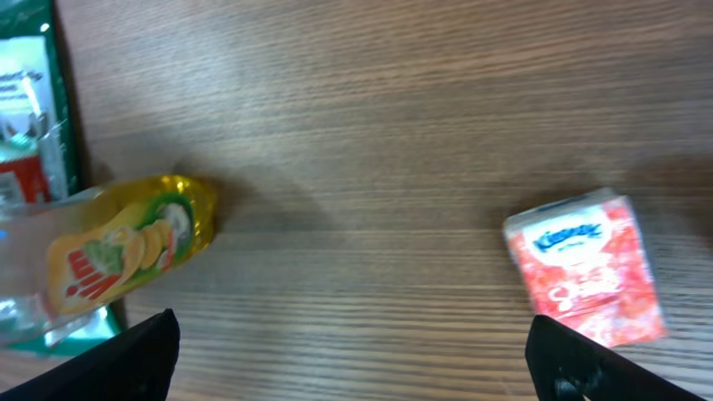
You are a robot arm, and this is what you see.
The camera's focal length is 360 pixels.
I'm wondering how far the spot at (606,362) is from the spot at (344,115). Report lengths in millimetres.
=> roughly 176 millimetres
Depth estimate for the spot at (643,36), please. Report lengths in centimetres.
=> The depth is 16.8 centimetres.
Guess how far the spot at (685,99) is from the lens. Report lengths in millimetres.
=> Somewhere near 170 millimetres.
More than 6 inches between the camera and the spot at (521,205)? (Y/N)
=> Y
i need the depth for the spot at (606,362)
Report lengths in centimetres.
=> 6.7 centimetres or so.
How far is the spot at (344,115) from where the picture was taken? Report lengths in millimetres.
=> I'd say 215 millimetres.
